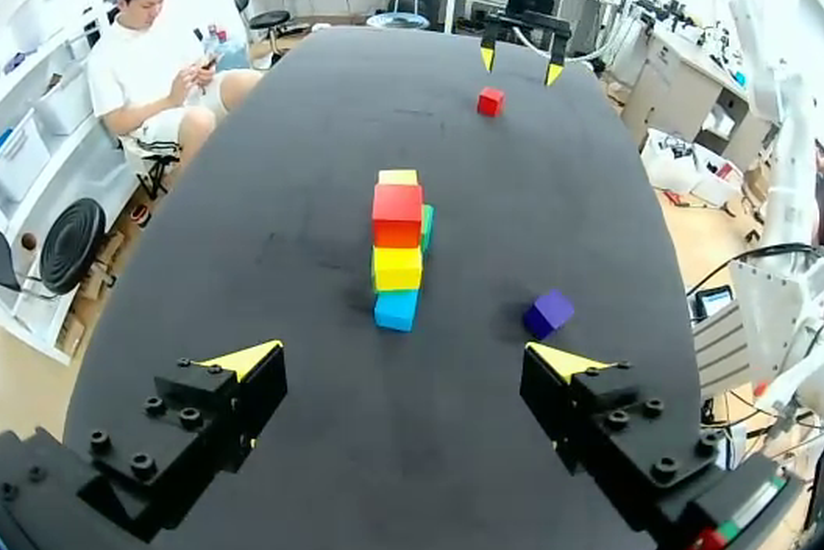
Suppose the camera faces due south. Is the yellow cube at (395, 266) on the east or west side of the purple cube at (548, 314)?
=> East.
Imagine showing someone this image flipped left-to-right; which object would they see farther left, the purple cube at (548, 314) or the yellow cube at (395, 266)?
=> The purple cube.
